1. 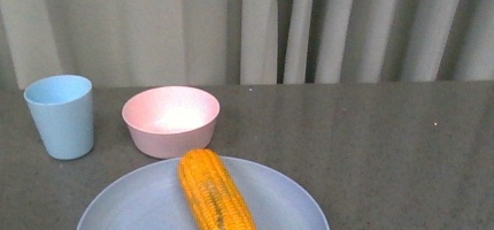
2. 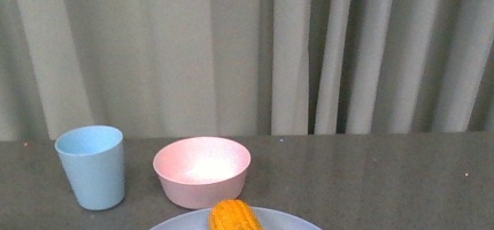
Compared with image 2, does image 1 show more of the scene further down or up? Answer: Down.
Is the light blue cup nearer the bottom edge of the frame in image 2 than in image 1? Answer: Yes.
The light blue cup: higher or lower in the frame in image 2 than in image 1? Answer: Lower.
